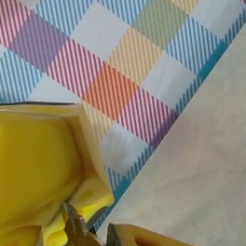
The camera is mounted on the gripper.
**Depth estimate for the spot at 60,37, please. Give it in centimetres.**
Looks like 70.5 cm.

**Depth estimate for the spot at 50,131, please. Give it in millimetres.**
Close to 83 mm.

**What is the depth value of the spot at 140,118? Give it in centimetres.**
The depth is 77.5 cm.

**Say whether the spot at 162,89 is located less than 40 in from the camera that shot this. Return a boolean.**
true

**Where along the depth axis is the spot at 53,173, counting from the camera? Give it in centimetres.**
The depth is 8.2 cm.

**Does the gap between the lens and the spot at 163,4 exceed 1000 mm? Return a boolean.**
false

